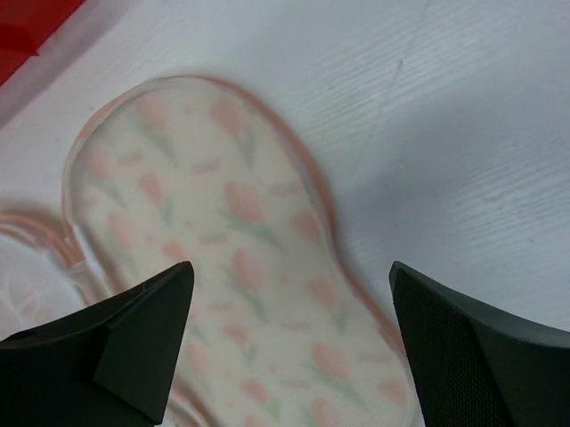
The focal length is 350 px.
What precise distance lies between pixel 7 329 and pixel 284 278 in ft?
1.048

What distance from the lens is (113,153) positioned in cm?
24.6

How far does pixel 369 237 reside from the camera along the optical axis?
0.204 meters

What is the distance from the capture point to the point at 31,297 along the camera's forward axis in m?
0.325

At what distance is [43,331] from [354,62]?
172mm

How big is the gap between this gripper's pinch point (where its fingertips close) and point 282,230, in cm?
7.2

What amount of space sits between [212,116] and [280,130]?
0.147ft

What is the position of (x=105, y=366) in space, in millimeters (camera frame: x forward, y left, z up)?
(81, 43, -34)

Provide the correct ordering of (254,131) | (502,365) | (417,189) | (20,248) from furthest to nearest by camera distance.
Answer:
(20,248) > (254,131) > (417,189) > (502,365)

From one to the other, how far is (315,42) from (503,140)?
10.7 cm

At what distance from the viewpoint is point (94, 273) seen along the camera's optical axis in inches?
11.31

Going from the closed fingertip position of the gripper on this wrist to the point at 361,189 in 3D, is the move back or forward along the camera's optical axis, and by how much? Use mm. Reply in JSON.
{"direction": "forward", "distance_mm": 48}

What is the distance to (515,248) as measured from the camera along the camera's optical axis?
18.1cm

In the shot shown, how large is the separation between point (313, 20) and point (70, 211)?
0.759 ft

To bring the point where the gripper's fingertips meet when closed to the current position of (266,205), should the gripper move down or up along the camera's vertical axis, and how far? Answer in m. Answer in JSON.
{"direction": "up", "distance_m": 0.027}

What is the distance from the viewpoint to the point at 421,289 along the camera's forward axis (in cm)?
11.3

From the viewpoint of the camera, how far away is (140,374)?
3.86 inches

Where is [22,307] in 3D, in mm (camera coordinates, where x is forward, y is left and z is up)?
(333, 260, -85)

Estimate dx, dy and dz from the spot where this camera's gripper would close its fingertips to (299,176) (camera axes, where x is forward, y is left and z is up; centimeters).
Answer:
(5.8, -0.6, 4.3)

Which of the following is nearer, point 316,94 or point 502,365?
point 502,365

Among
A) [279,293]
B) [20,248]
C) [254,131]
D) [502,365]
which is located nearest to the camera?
[502,365]

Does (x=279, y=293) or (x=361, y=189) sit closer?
(x=361, y=189)

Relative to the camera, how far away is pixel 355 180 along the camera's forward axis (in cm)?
19.7

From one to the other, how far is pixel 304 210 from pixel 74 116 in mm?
181

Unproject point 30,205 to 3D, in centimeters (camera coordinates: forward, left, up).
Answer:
(28.9, 21.8, 1.1)

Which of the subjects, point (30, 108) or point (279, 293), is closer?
point (279, 293)

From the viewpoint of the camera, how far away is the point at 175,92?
0.713 feet
